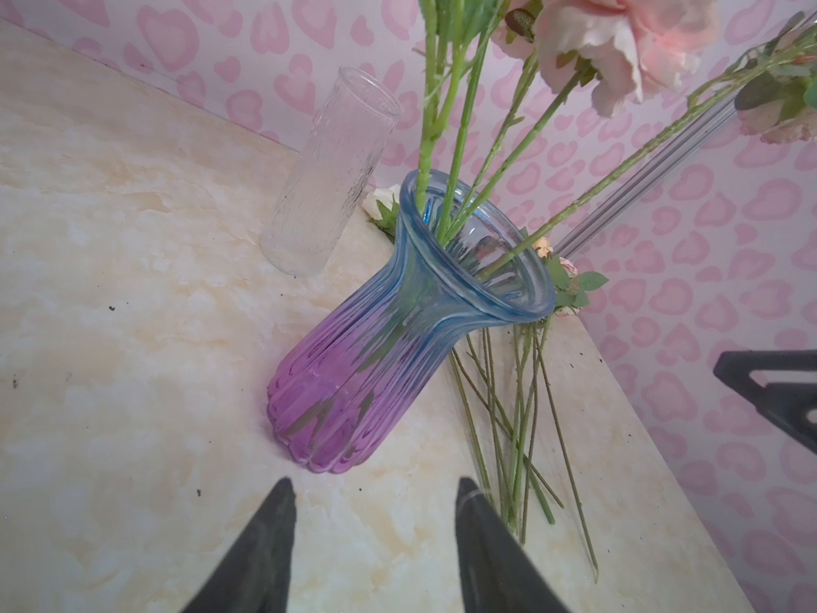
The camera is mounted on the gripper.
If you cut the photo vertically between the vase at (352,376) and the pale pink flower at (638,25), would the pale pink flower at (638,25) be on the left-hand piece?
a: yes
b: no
b: no
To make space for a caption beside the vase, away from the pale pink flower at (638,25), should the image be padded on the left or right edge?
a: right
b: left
b: left
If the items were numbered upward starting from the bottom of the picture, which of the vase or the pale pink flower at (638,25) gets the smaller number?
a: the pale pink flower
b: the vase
b: the vase
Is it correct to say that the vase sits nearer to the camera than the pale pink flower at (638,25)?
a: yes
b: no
b: no
